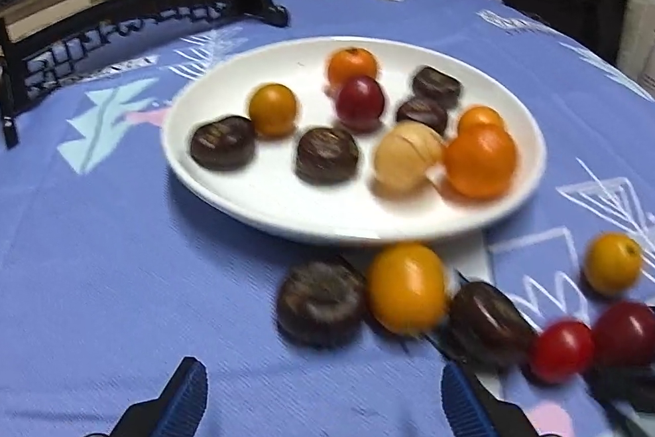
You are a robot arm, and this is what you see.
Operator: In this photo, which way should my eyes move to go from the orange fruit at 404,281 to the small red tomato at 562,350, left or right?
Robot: right
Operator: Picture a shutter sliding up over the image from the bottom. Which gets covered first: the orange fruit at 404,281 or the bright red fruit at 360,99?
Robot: the orange fruit
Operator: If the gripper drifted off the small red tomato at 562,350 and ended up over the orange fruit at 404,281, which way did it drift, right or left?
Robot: left
